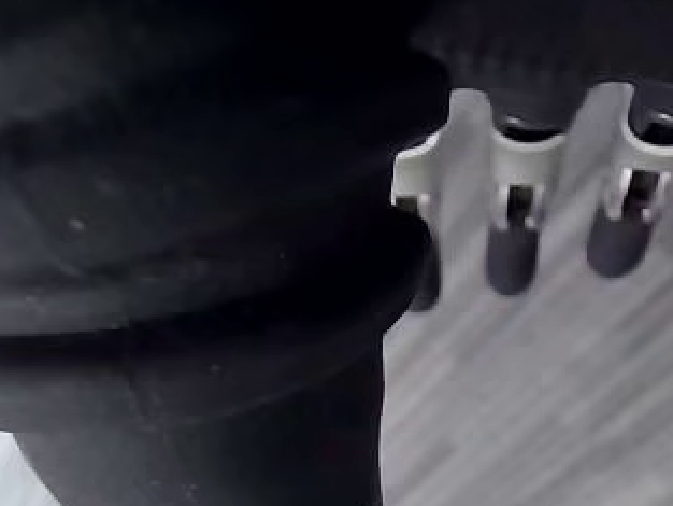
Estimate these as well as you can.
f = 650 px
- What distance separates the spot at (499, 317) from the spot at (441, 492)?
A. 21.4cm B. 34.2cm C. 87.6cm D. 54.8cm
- A. 21.4cm
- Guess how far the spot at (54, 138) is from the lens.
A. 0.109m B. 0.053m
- B. 0.053m
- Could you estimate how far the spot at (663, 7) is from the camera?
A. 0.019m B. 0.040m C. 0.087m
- C. 0.087m
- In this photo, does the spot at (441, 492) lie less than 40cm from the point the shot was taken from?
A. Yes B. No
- B. No
